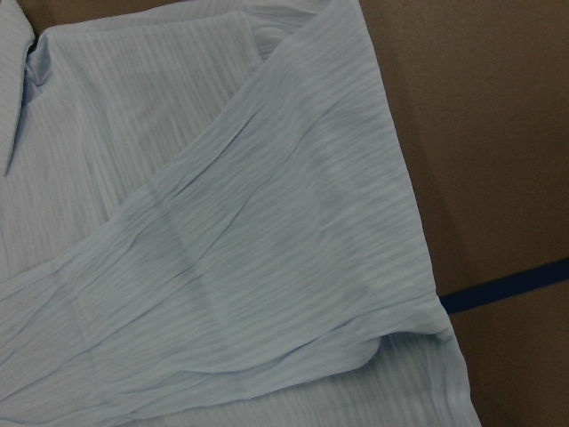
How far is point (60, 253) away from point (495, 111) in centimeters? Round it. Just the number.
28

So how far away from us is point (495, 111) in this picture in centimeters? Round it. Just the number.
21

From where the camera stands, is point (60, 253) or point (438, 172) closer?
point (438, 172)

